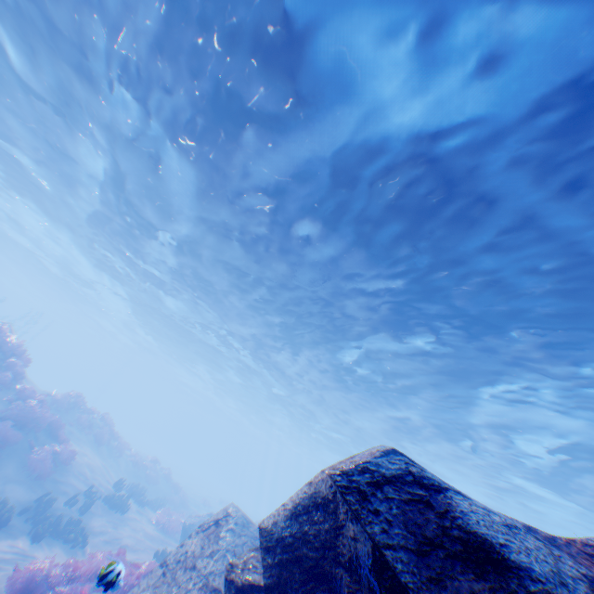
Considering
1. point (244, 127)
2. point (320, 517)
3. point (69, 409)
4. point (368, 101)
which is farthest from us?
point (69, 409)

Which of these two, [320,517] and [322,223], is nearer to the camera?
[320,517]

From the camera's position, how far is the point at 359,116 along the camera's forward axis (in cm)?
792

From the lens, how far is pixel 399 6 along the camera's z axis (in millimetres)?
6020

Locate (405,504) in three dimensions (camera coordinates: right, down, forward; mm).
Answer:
(840, 1612, 2309)

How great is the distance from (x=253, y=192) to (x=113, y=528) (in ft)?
55.8

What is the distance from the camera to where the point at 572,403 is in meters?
12.8

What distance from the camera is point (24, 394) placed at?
14.7 metres

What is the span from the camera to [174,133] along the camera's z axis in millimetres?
11320

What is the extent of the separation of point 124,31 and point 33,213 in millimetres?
23833

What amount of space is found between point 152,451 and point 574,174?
5899cm

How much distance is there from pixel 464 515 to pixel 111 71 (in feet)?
48.6

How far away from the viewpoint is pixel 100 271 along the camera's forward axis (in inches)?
1161

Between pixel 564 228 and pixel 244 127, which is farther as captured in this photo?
pixel 244 127

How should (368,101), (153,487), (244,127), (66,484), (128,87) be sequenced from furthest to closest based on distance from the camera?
(153,487)
(66,484)
(128,87)
(244,127)
(368,101)

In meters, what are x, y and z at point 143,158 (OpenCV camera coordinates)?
(-6.86, -6.20, 13.27)

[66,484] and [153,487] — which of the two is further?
[153,487]

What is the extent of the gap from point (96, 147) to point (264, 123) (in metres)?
10.0

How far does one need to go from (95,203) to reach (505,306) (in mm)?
22665

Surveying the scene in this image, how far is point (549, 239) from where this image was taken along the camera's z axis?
8.12 metres

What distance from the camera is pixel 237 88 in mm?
8859

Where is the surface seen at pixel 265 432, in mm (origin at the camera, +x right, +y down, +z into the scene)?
(-7027, 30731, 67125)

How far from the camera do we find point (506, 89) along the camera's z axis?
6.24 metres
